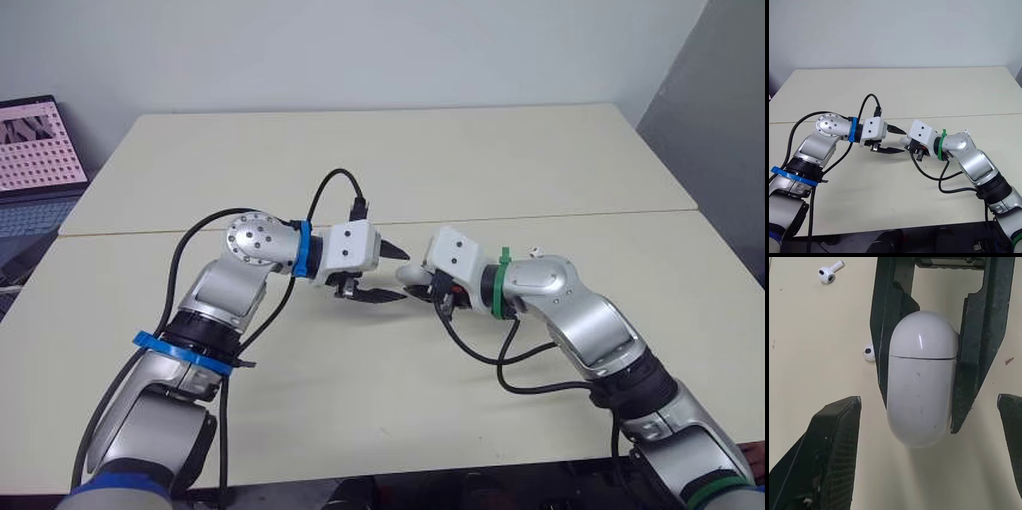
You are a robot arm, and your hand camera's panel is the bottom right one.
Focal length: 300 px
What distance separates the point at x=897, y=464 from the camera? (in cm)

around 19.0 centimeters

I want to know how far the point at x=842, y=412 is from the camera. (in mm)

around 84 millimeters

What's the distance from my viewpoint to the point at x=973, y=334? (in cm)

around 10.0 centimeters

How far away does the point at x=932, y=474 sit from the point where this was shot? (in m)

around 0.176 meters

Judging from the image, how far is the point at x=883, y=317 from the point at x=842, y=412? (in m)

around 0.050 meters

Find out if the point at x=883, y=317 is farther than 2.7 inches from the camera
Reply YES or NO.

YES

